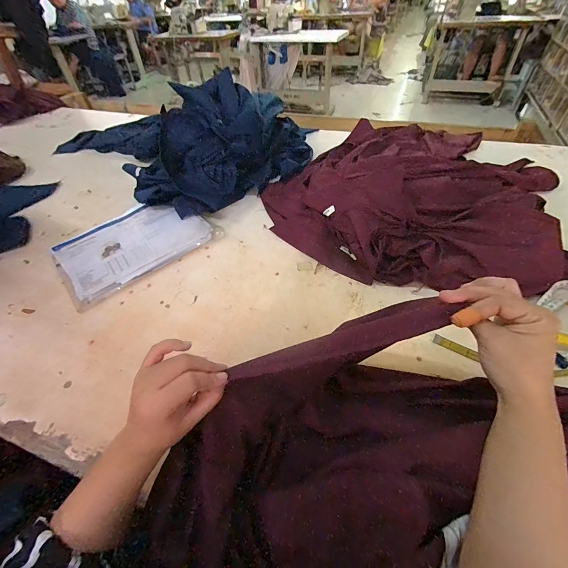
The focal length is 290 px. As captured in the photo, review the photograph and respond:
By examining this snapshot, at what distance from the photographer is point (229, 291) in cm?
58.0

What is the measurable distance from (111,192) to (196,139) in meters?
0.34

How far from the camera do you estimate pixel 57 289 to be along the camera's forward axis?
0.60m

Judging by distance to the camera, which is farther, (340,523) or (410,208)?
(410,208)

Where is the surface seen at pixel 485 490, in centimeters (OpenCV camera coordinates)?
(17.7, 18.1, 25.9)

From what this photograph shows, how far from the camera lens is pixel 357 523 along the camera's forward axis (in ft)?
1.00

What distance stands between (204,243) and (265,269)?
6.47 inches

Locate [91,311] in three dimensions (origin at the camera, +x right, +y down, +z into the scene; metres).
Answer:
(-0.366, 0.053, 0.560)

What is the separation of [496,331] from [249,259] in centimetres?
47.4

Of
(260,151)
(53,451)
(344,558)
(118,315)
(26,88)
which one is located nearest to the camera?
(344,558)

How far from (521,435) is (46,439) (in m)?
0.56

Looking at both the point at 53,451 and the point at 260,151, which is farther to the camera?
the point at 260,151

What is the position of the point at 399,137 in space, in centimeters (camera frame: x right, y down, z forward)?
(33.1, -41.8, 84.4)

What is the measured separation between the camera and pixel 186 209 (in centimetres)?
73.5

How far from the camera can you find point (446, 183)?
2.110 feet

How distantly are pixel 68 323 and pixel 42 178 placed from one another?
0.77m

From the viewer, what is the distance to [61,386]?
18.14 inches

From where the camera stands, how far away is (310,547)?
1.003 ft

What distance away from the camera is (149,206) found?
75.8cm

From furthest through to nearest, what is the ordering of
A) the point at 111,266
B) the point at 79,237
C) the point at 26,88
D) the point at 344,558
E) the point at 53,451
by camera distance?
the point at 26,88 → the point at 79,237 → the point at 111,266 → the point at 53,451 → the point at 344,558

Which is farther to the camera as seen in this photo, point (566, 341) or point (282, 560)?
point (566, 341)

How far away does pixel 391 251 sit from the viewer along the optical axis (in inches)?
22.73

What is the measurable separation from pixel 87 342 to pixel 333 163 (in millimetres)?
708
